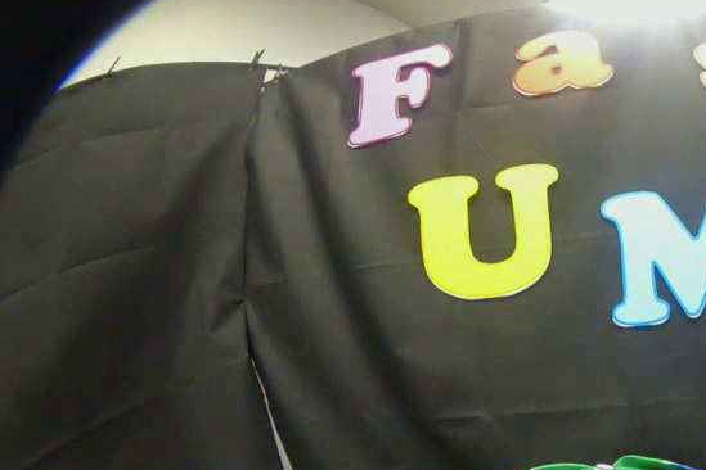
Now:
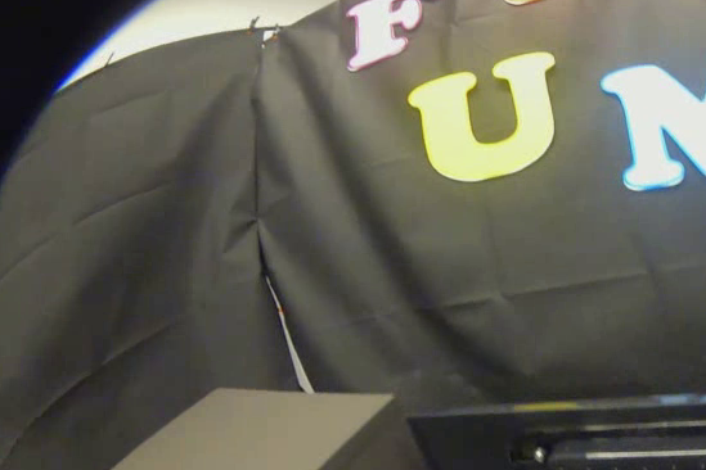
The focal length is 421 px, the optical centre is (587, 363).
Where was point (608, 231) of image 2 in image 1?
[594, 364]
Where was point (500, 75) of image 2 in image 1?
[503, 184]
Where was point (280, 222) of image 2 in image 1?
[269, 308]
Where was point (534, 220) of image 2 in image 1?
[524, 344]
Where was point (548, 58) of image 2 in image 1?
[552, 172]
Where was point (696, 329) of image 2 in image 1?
[666, 452]
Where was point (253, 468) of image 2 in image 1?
out of view
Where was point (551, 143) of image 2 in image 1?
[546, 268]
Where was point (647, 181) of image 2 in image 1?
[634, 319]
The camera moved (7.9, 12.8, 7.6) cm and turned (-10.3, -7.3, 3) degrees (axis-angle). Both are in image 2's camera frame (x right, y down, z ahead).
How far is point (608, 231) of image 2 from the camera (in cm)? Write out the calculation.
Match in image 1: (594, 364)
Lens distortion: too large to triangulate
Estimated depth ≈ 77.4 cm
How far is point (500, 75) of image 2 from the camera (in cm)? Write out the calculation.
Match in image 1: (503, 184)
Lens distortion: too large to triangulate
Estimated depth ≈ 66.8 cm
